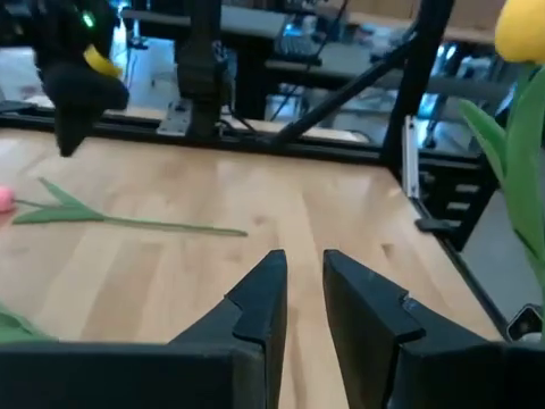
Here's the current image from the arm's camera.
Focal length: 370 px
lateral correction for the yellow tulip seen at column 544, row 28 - right
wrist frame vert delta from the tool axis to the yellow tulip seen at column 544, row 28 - up by 73 millimeters
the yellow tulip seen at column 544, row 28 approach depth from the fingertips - 64 millimeters
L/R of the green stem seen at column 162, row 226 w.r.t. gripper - left
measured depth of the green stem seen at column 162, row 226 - 484 millimeters
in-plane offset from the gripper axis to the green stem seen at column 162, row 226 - left by 154 millimeters, then down by 133 millimeters
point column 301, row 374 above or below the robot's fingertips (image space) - below
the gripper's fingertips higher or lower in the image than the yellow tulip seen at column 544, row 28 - lower
